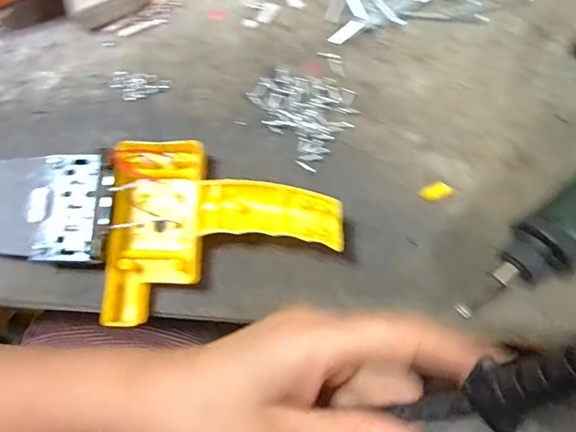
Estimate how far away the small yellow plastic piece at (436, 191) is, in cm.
32.6
